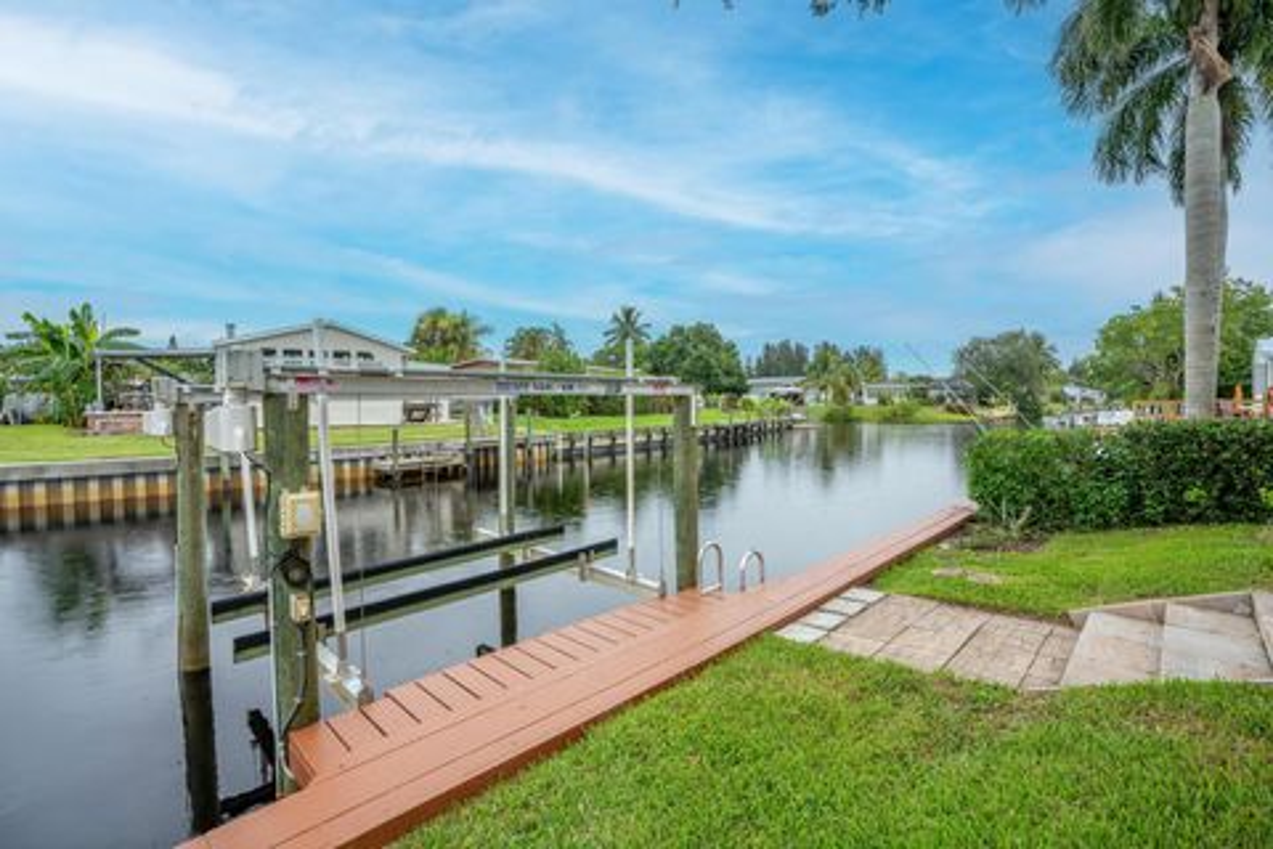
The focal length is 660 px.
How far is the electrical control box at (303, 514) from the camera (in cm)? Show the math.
Endpoints: (301, 490), (301, 538)
Real size: about 24.7 cm
Apparent size = 538 - 490 = 48 px
Distance = focal length * real size / apparent size = 660 * 24.7 / 48 = 339.6 cm
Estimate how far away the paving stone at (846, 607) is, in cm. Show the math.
Endpoints: (818, 608), (867, 604)
Real size: about 39.2 cm
Apparent size = sqrt((867 - 818)^2 + (608 - 604)^2) = 49 px
Distance = focal length * real size / apparent size = 660 * 39.2 / 49 = 528.0 cm
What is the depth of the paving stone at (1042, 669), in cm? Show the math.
Endpoints: (1022, 687), (1067, 653)
Real size: about 33.3 cm
Apparent size = sqrt((1067 - 1022)^2 + (687 - 653)^2) = 56 px
Distance = focal length * real size / apparent size = 660 * 33.3 / 56 = 392.5 cm
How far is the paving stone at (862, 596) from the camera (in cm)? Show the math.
Endpoints: (839, 595), (885, 594)
Real size: about 38.4 cm
Apparent size = sqrt((885 - 839)^2 + (595 - 594)^2) = 46 px
Distance = focal length * real size / apparent size = 660 * 38.4 / 46 = 551.0 cm
